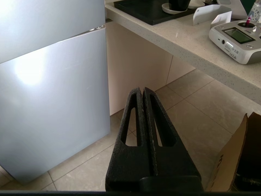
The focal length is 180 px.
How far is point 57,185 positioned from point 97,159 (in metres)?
0.274

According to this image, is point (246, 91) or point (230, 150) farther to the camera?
point (230, 150)

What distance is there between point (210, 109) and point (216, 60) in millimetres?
1088

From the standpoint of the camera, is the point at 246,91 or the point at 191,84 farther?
the point at 191,84

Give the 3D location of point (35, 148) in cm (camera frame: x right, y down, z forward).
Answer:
(-47.8, 25.2, 87.2)

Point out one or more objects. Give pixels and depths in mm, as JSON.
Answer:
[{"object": "cardboard box", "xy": [257, 157], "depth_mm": 1079}]

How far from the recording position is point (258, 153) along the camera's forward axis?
3.474 feet

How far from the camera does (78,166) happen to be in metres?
1.105

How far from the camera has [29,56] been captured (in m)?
0.605

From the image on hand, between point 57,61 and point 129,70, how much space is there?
1.698 feet

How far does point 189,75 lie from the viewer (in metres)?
1.782

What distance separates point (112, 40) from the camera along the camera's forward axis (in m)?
0.897

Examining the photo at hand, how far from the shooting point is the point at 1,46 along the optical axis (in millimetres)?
535

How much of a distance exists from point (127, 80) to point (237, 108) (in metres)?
0.992

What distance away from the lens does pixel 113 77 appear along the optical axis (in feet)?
3.496

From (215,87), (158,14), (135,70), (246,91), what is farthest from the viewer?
(215,87)

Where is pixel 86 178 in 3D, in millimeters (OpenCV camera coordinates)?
(-269, 489, 1058)

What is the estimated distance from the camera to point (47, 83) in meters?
0.709
